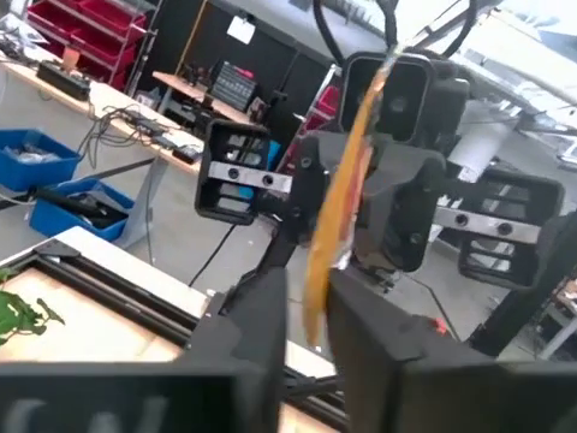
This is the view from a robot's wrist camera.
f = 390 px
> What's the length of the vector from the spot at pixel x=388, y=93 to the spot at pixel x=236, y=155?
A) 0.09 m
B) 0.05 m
A
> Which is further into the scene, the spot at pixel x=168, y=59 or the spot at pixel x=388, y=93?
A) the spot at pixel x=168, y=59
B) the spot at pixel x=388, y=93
A
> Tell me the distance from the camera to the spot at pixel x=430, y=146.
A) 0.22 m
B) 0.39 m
A
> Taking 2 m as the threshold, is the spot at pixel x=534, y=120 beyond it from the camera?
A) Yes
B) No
A
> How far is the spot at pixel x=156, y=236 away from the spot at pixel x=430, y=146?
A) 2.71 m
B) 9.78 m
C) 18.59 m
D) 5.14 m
A
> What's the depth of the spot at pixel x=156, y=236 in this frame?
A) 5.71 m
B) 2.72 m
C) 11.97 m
B
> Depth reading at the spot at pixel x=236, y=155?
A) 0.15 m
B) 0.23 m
B
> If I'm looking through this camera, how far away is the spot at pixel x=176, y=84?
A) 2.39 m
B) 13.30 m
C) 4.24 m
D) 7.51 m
C
